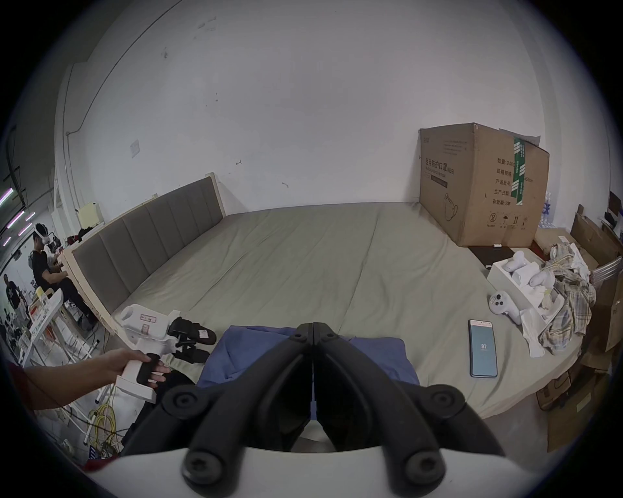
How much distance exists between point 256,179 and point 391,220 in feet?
3.151

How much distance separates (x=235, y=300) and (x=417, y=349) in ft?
1.683

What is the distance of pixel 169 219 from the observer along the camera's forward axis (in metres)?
0.880

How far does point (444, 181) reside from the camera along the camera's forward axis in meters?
0.695

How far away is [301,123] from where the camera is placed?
99.3cm

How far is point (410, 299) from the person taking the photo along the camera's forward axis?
1.443 ft

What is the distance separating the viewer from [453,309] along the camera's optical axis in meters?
0.376

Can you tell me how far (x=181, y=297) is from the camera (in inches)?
22.04

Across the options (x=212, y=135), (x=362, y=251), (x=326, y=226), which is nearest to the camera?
(x=362, y=251)

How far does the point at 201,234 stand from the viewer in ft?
3.745

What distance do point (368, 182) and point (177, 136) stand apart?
1.619 m

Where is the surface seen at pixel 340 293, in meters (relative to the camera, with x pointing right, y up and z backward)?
(0.080, -0.125, -0.500)

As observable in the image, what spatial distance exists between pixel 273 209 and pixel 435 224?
105.0 cm

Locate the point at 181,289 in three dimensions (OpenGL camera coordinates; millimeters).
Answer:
(-517, -159, -603)

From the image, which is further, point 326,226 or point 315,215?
point 315,215

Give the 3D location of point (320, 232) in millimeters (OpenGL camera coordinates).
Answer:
(43, 79, -852)

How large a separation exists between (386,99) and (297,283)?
45.58 inches

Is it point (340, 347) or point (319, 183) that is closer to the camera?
point (340, 347)

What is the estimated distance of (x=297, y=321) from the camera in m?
0.436

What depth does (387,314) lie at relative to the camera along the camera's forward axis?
41.2cm

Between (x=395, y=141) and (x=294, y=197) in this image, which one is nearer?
(x=395, y=141)

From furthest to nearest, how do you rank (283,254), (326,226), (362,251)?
(326,226) → (283,254) → (362,251)

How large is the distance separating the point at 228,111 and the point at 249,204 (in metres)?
0.745
